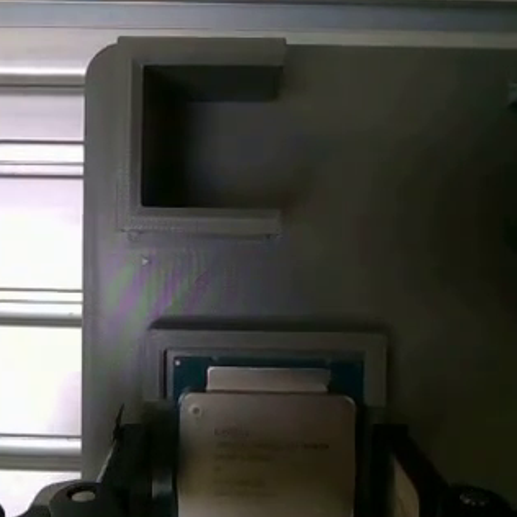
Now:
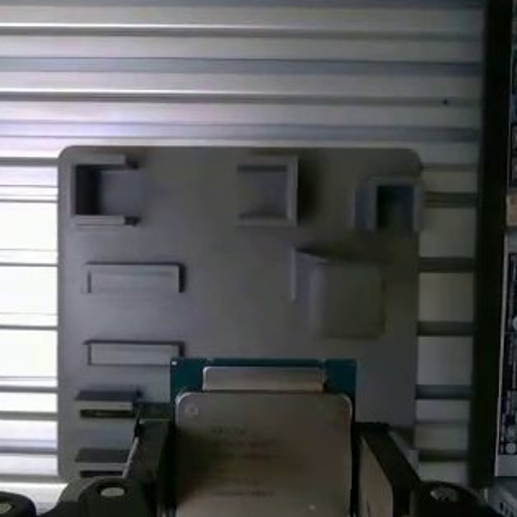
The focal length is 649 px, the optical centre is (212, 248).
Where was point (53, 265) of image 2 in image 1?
[71, 323]
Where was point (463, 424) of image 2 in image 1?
out of view
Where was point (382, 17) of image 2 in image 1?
out of view
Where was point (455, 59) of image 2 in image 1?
out of view
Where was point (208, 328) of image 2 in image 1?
hidden
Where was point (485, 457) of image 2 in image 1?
out of view
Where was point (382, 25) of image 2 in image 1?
out of view
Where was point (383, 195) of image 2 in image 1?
out of view
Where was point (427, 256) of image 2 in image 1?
out of view
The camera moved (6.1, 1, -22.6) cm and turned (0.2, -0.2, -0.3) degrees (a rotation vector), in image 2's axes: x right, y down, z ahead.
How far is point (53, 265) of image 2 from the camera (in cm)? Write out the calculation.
Match in image 1: (71, 323)
Lens distortion: small
Corrected for the turn = (71, 323) rotated by (-0.2, 0.2, 0.3) degrees = (73, 325)
Shift in y = 325 − 265 = 60 px
Pixels from centre = 325 − 248 = 77 px
Depth = (focal length × move down − pixels from centre × move ahead) ÷ shift = (649 × 1 − 77 × (-22.6)) ÷ 60 = (649 − (-1740.2)) ÷ 60 = 2389.2 ÷ 60 = 39.8 cm
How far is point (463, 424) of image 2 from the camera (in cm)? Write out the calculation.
Match in image 1: out of view, so can't triangulate
Depth ≈ 39.8 cm
